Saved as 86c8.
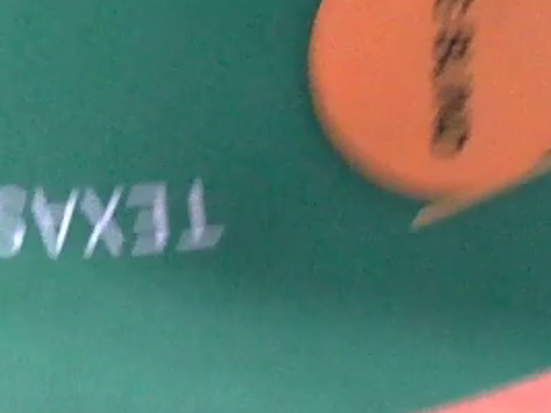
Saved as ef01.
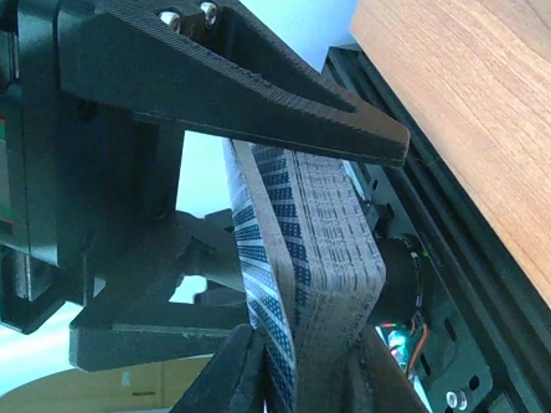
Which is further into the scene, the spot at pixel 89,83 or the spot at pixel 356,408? spot at pixel 89,83
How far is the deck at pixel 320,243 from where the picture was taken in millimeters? 84
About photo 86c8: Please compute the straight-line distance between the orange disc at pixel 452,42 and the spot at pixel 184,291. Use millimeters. 65
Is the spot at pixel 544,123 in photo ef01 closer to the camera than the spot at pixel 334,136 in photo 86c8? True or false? False.
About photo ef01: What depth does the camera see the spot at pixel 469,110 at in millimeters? 298
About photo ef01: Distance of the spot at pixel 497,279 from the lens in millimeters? 290
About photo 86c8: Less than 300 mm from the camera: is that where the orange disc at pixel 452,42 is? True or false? True.
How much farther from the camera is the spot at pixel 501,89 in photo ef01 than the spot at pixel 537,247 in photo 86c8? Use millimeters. 117
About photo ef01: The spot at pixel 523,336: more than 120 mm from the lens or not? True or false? True.
